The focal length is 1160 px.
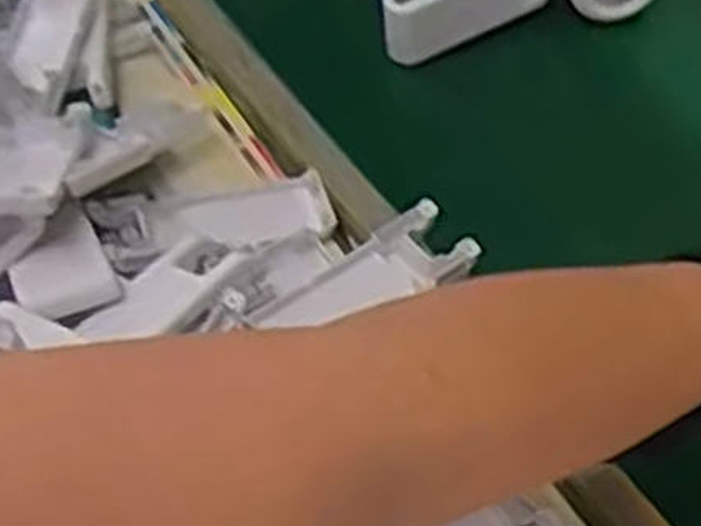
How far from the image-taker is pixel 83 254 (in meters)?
0.52

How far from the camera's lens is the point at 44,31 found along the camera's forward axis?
0.63 metres

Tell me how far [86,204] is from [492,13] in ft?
0.85

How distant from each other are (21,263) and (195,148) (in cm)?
12.0

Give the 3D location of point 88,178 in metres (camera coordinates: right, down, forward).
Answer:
(-0.112, -0.035, 0.535)

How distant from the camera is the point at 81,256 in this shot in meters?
0.52

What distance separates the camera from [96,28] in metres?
0.63

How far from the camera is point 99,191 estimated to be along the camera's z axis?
1.818ft

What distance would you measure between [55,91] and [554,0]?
0.926 feet

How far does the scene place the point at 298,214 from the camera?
55.4cm

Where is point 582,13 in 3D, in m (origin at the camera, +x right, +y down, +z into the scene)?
(0.136, -0.146, 0.686)

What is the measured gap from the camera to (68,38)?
619 millimetres

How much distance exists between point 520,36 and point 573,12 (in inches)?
1.40

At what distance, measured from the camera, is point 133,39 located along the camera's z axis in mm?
653

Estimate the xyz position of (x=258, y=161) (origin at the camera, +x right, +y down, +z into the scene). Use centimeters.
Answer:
(-4.4, -5.0, 60.4)

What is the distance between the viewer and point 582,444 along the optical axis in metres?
0.36
